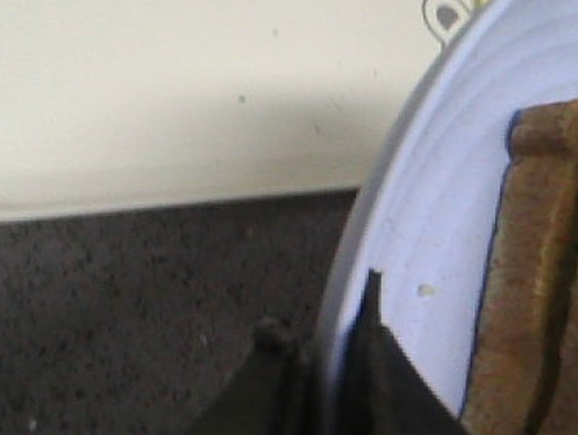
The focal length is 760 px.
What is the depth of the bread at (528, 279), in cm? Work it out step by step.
True span ~ 1.9 cm
Edge pixels: (487, 270), (566, 288)
Apparent span = sqrt((566 - 487)**2 + (288 - 270)**2) = 81 px
Distance = focal length * true span / apparent span = 760 * 1.9 / 81 = 17.8 cm
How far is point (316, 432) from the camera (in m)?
0.113
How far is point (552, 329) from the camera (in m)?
0.171
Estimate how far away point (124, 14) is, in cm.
32.4
